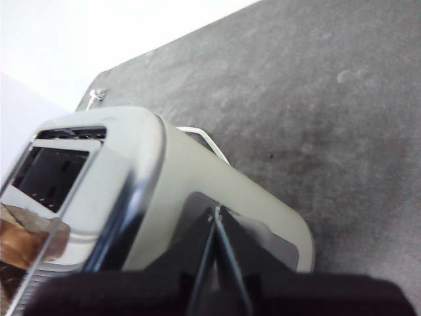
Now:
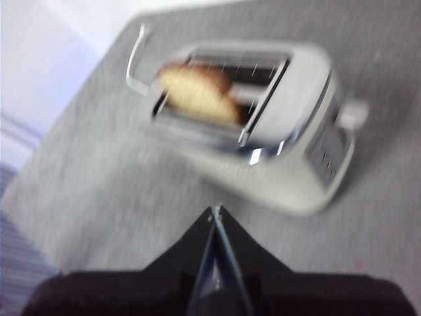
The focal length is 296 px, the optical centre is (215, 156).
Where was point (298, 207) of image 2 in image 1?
out of view
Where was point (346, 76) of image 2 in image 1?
[300, 115]
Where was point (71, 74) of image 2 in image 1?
hidden
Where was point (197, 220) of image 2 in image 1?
on the gripper
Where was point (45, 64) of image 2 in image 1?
hidden
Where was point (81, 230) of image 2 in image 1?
out of view
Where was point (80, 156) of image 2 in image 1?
hidden
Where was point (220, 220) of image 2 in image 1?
on the gripper
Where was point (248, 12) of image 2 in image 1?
[190, 51]
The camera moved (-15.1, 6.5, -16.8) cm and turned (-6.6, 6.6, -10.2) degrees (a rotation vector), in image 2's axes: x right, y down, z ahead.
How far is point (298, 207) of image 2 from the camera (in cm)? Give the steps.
In image 1: out of view, so can't triangulate
Depth by eye ~ 38.9 cm
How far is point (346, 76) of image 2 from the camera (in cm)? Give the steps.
In image 1: (300, 115)
Lens distortion: small
Corrected for the turn = (300, 115) rotated by (6.6, -6.6, 10.2) degrees = (274, 94)
Parallax in x = 274 - 346 = -72 px
Pixels from centre = 274 - 215 = 59 px
Depth = (focal length * move right - pixels from centre * move ahead) / parallax = (296 * (-15.1) - 59 * (-16.8)) / (-72) = (-4469.6 - (-991.2)) / (-72) = -3478.4 / (-72) = 48.3 cm
